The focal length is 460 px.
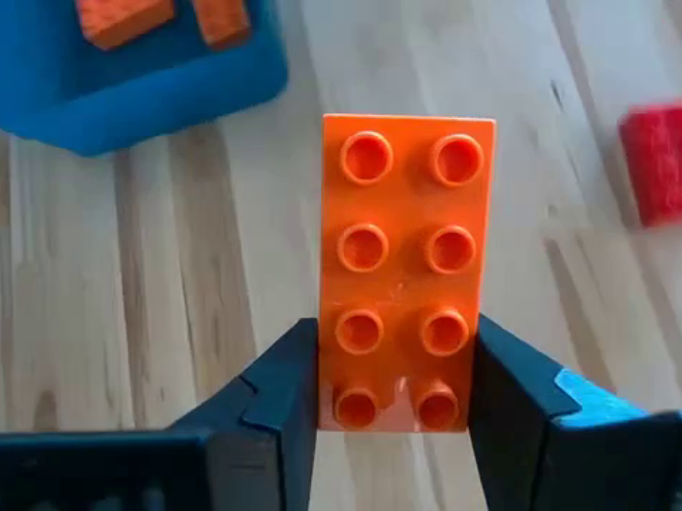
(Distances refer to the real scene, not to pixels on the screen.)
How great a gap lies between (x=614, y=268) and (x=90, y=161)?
1.170 ft

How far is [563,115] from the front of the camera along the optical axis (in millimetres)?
277

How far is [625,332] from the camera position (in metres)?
0.25

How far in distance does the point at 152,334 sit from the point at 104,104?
14.6cm

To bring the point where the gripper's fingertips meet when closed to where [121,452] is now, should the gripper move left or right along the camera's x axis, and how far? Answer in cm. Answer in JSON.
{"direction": "left", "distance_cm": 2.8}

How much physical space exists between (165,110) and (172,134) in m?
0.03

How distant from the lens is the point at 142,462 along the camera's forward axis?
3.5 centimetres

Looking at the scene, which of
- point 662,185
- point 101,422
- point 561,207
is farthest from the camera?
point 101,422

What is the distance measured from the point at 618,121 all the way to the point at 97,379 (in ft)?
1.20

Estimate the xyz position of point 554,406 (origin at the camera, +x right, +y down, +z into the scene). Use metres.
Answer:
(0.030, 0.021, 0.064)

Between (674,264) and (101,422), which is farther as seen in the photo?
(101,422)

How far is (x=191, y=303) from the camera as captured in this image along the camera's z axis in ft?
0.99

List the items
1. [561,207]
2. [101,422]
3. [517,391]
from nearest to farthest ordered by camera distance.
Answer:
1. [517,391]
2. [561,207]
3. [101,422]

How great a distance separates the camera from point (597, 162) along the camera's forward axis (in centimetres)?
26.8

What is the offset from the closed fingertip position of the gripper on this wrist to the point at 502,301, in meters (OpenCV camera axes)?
(0.082, 0.008, 0.155)

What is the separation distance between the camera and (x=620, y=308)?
252 millimetres

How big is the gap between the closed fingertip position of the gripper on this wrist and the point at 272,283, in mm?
192

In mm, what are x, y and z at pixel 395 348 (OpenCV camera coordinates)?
(10, 18, 87)

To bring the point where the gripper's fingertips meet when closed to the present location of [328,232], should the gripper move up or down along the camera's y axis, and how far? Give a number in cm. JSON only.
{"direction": "up", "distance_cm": 2.3}

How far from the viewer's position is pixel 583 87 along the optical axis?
0.28m

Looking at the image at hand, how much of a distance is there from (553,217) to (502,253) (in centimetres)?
3.6

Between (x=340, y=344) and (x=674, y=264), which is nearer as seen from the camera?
(x=340, y=344)

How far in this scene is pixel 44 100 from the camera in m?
0.33

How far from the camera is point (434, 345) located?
0.09 metres

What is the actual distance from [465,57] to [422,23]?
0.04 metres

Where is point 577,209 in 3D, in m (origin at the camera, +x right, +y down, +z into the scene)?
(0.137, -0.027, 0.266)

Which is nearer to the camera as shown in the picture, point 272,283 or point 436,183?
point 436,183
